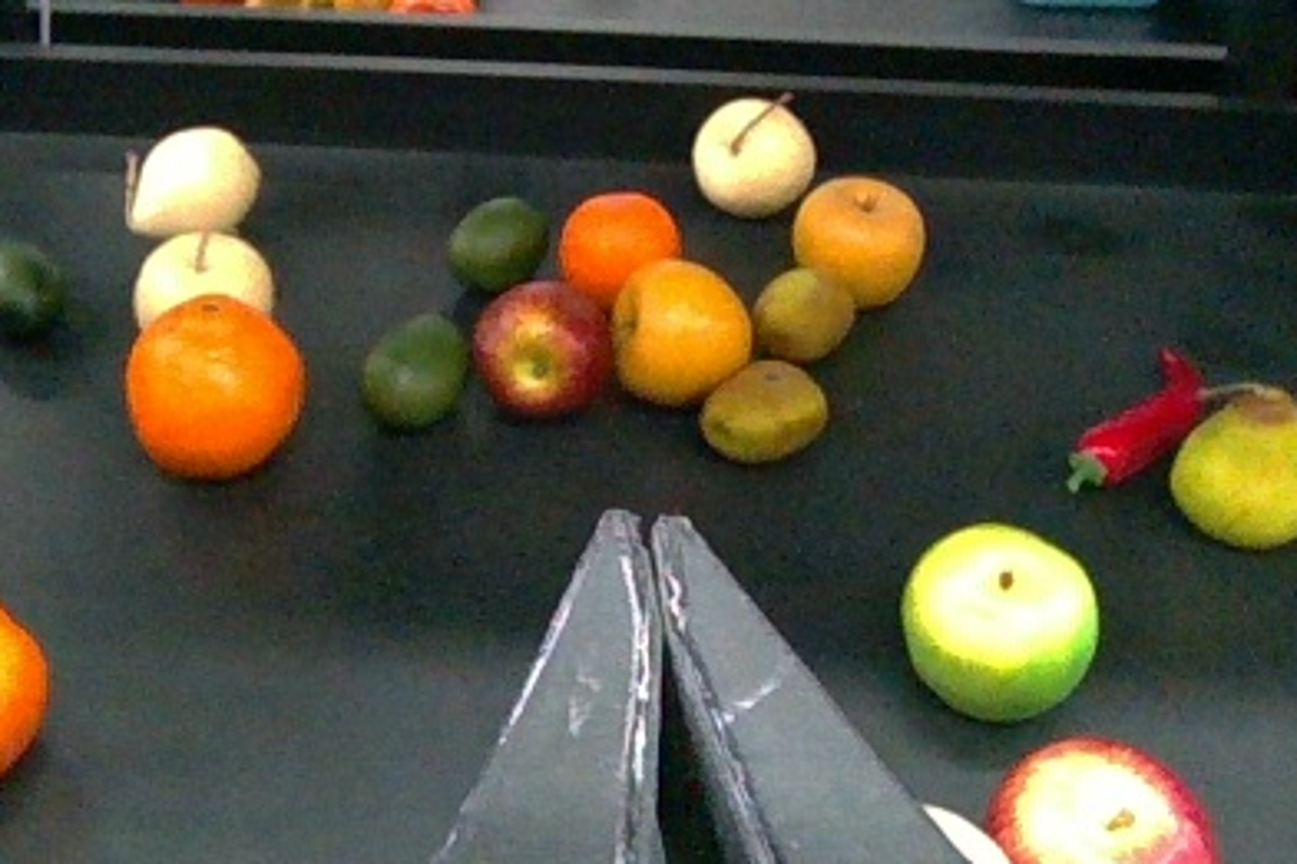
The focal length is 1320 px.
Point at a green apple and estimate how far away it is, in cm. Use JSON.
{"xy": [1000, 617], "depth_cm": 57.1}
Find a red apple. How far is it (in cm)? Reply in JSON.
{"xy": [1116, 852], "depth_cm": 46.8}
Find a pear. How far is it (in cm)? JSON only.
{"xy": [1255, 471], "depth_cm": 66.2}
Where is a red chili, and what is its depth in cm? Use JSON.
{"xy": [1143, 428], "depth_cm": 73.8}
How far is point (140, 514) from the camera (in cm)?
70.3
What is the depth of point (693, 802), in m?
0.081
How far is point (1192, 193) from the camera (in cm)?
103.2
